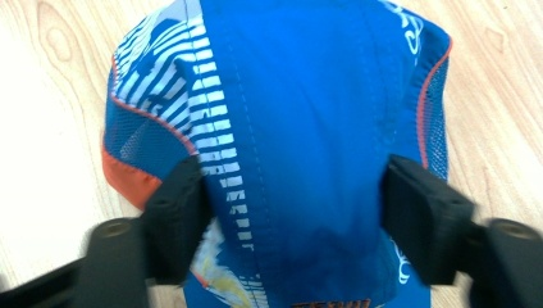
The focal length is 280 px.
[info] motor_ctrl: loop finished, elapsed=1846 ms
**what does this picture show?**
a dark two-fingered gripper is positioned over a blue, white-patterned fabric item on a light wooden surface.

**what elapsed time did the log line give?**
the log line gives an elapsed time of 1846 ms.

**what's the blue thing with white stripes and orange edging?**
a piece of blue fabric, maybe clothing

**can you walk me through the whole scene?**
a blue fabric item with white striped patterns, mesh panels and orange trim lies on a pale wood-grain surface. two dark gripper fingers reach in from the lower left and lower right, on either side of it. the view is a bit blurry, especially around the fingers.

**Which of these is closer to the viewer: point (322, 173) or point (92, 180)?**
Point (322, 173)

